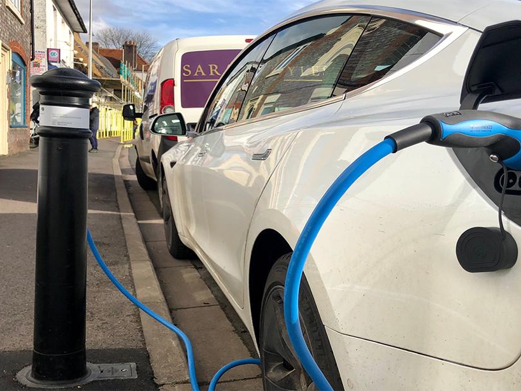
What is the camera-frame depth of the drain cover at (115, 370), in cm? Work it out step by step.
Edges: (99, 372), (136, 370)
Actual size across the line of sight ≈ 17.6 cm
Apparent size = √((136 − 99)² + (372 − 370)²) = 37 px
Focal length ≈ 590 px
Depth = focal length × actual size ÷ apparent size = 590 × 17.6 ÷ 37 = 280.6 cm
